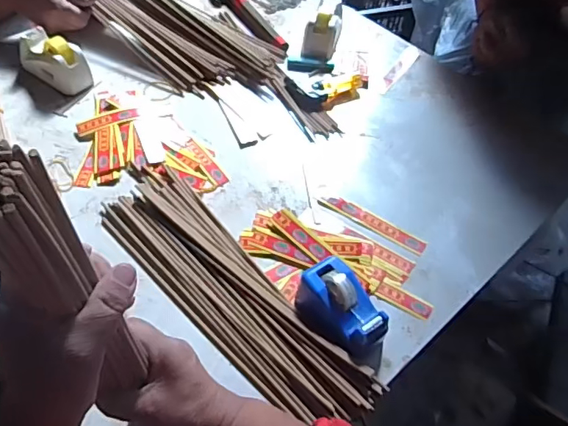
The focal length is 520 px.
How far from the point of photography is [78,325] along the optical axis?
10.77 inches

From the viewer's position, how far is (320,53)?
2.850 ft

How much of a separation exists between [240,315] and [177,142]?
276mm

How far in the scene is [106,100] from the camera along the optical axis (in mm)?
746

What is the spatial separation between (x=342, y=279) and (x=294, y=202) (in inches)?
6.63

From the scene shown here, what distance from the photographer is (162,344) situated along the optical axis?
0.383 metres

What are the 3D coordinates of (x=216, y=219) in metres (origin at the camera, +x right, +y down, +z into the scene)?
(-0.083, 0.008, 0.636)

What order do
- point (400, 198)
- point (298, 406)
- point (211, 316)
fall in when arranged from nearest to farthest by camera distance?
point (298, 406) → point (211, 316) → point (400, 198)

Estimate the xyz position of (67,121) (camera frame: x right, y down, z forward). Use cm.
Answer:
(-30.9, -13.1, 73.2)

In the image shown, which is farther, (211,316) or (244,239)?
(244,239)

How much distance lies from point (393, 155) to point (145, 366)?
1.630 feet

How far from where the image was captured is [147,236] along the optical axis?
620mm

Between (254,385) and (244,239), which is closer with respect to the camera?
(254,385)

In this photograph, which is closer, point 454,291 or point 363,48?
point 454,291

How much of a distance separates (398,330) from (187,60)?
20.46 inches

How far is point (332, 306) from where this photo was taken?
0.545 metres

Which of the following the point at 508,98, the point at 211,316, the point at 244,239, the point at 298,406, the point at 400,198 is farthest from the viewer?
the point at 508,98

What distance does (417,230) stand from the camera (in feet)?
2.205

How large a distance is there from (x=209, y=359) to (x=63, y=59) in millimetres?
486

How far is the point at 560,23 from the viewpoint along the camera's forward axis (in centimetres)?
83.1

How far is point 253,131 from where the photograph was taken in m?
0.755

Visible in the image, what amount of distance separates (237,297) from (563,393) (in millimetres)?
667

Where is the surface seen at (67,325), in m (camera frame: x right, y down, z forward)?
(-0.114, 0.059, 0.271)
